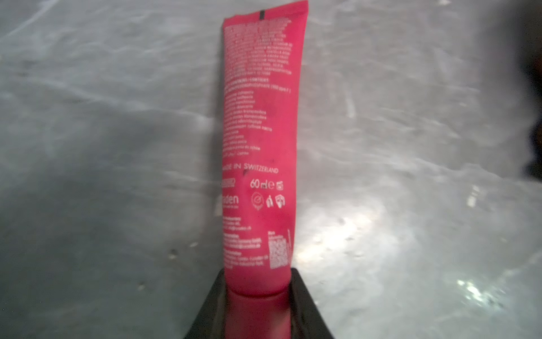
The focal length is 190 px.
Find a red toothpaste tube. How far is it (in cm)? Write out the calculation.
Location: (258, 132)
Edges: (222, 169), (295, 169)
Size in the image = 295 − 222 = 73 px
Physical size ≈ 3.4 cm
Depth = focal length × physical size / size in the image = 190 × 3.4 / 73 = 8.8 cm
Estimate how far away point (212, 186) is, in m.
0.103
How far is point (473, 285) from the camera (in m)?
0.111
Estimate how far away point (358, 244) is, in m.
0.107
